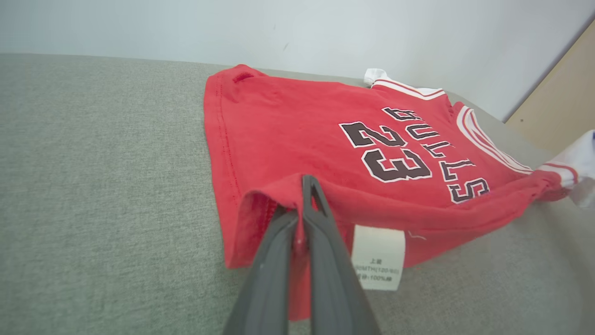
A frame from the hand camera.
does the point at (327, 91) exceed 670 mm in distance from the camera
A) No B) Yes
A
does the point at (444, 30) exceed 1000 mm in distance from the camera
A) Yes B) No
B
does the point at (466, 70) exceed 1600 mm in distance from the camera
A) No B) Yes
A
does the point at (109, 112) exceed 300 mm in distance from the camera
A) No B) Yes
A
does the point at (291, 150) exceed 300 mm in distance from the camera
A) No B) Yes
A
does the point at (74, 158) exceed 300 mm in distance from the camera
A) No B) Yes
A
